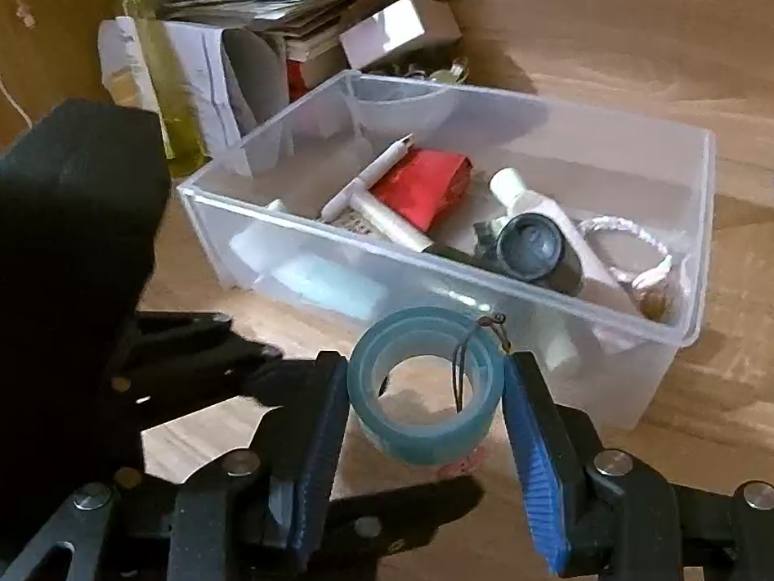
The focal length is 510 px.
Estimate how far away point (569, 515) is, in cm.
7.0
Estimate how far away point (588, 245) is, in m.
0.279
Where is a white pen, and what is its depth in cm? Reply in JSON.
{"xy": [395, 151], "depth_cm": 33.0}
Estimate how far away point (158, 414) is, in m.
0.138
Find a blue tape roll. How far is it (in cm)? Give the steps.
Location: (409, 333)
Edge pixels: (349, 365), (497, 405)
Size in pixels = √((497 - 349)² + (405 - 365)²) = 153 px
True size ≈ 3.8 cm
Depth = focal length × true size / size in pixels = 510 × 3.8 / 153 = 12.7 cm
